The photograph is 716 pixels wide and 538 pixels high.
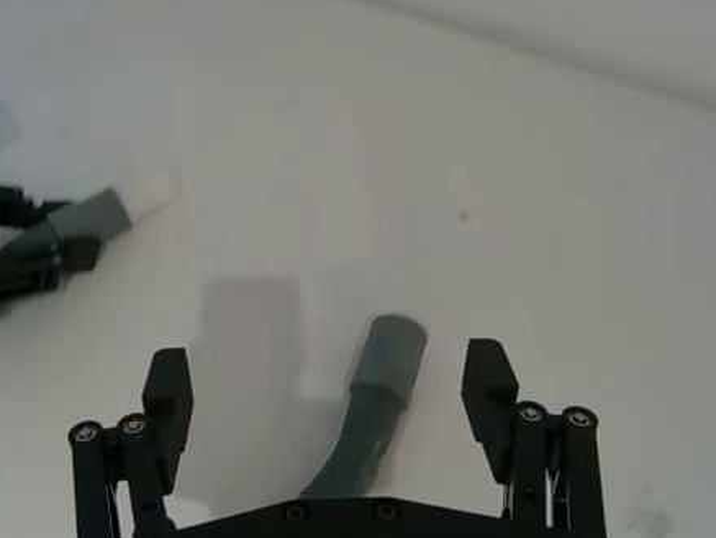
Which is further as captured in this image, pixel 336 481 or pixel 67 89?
pixel 67 89

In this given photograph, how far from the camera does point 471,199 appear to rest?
38.7cm

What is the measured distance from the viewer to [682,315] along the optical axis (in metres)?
0.350

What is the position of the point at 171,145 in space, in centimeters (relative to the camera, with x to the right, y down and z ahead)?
(-11.8, -7.8, 40.0)

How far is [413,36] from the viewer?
0.464 meters

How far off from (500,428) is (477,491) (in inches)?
5.86

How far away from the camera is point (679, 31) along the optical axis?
416 mm

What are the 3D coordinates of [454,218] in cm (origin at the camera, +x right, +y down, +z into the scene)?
(5.5, -2.9, 37.8)

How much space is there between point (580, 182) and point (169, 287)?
248mm

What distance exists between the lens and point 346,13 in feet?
1.569

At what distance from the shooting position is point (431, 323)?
340 mm

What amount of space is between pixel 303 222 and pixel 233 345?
0.282 ft

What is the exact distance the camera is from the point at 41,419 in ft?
0.985

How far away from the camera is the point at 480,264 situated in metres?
0.361

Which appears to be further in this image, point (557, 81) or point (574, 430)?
point (557, 81)

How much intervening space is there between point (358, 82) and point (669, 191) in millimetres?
204

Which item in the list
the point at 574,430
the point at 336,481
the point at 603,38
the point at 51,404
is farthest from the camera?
the point at 603,38

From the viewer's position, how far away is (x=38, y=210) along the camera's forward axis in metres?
0.339

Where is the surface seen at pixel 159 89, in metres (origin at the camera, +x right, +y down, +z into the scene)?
(-0.135, -0.122, 0.429)

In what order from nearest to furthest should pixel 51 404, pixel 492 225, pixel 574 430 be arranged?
pixel 574 430
pixel 51 404
pixel 492 225

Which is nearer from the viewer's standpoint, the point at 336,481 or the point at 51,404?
the point at 336,481

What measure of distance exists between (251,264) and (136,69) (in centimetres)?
18.7

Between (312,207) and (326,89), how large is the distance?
100 mm
